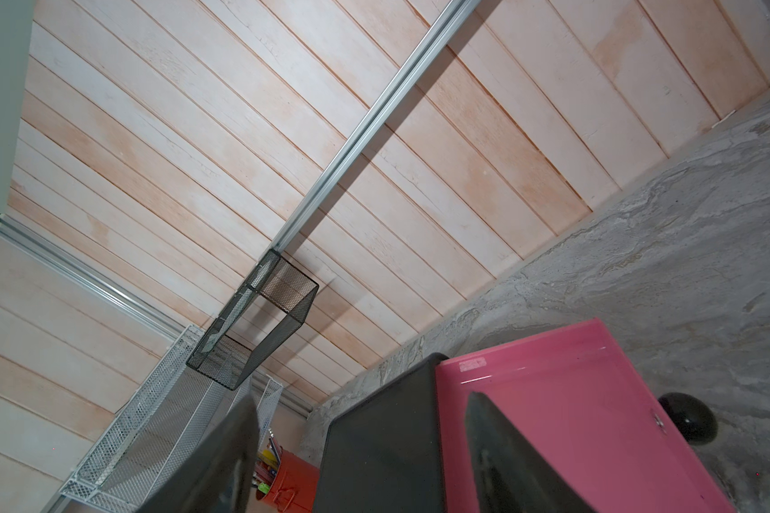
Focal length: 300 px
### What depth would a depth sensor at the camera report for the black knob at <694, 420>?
20.6 cm

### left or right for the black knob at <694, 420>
right

